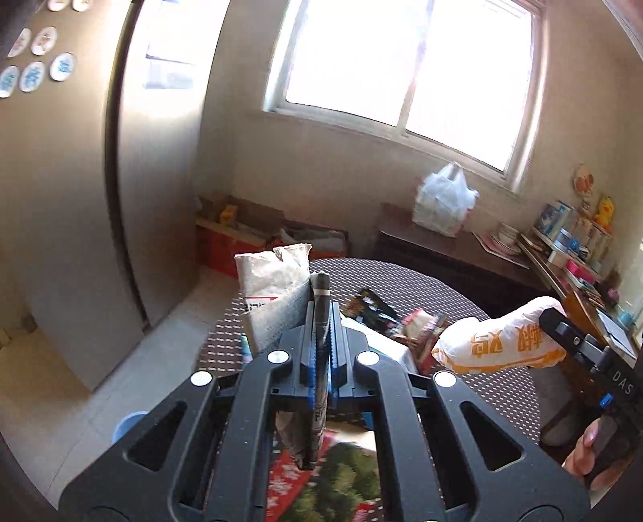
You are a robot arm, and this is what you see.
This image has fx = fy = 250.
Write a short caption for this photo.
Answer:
Grippers at work over a cluttered round table
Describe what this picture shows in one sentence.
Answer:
Two black grippers, one of them holding a white package with orange lettering, reach over a cluttered round table in a room with a steel refrigerator and a bright window.
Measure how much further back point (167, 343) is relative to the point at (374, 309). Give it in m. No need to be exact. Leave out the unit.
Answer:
0.53
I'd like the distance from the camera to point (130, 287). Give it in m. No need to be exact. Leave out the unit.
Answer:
0.75
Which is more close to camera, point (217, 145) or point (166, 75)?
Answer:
point (166, 75)
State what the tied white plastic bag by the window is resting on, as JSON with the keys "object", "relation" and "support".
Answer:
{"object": "white plastic bag", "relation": "on", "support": "dark brown cabinet"}
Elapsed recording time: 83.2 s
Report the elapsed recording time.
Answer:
83.2 s
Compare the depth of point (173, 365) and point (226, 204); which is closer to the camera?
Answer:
point (173, 365)
